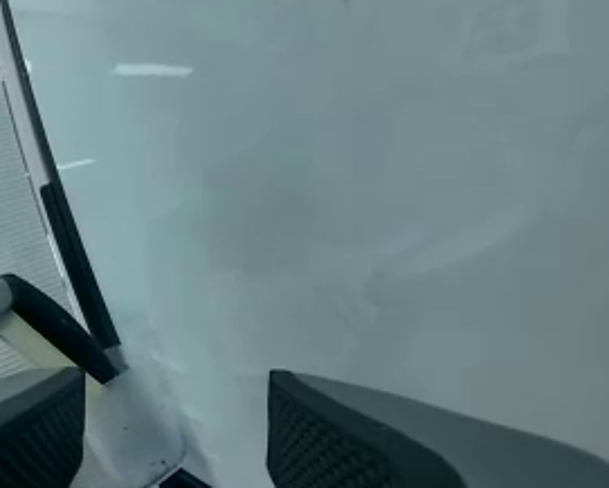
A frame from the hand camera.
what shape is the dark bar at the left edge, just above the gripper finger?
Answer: it's curved, like part of an arch.
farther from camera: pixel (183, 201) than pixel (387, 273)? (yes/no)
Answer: yes
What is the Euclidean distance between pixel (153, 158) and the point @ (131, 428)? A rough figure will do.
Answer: 0.19 metres
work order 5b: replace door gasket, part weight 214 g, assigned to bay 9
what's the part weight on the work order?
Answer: 214 g
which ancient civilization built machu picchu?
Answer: the inca built machu picchu.
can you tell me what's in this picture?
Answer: two dark textured gripper fingers are in front of a big, smooth grey-green surface with faint reflections, and there's a dark curved bar and a pale panel off to the left.
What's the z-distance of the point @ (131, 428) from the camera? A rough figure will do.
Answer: 0.20 metres
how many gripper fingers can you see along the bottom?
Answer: there are two gripper fingers.
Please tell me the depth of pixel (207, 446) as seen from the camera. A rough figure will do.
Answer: 0.23 metres
